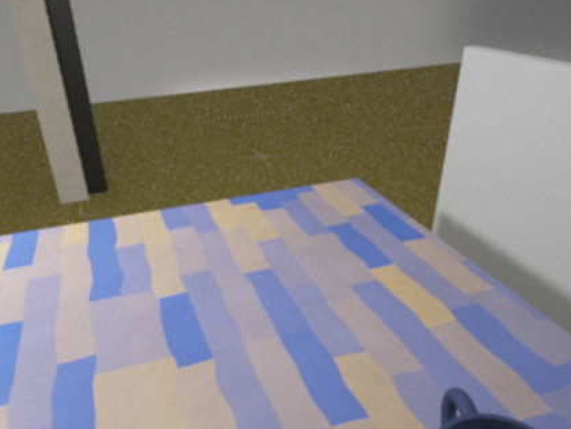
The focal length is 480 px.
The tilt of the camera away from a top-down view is 64 degrees.
